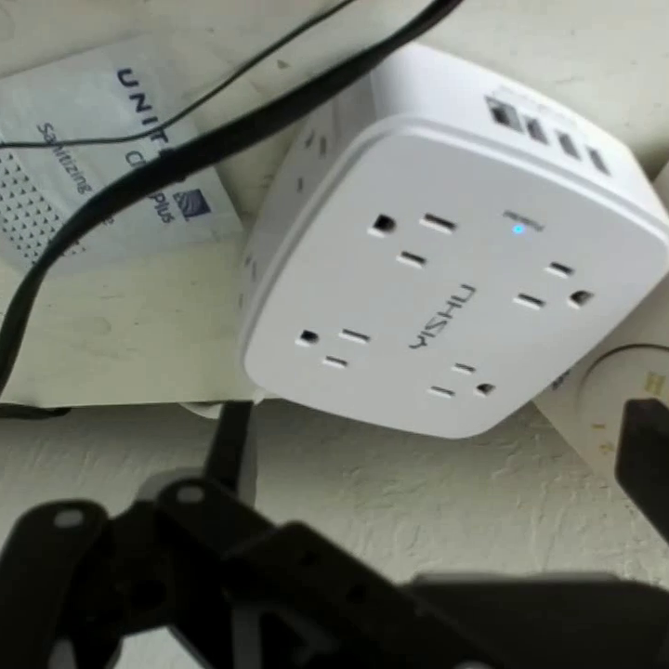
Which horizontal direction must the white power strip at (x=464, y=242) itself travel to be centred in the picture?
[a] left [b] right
a
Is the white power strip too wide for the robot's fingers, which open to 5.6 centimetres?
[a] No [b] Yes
b
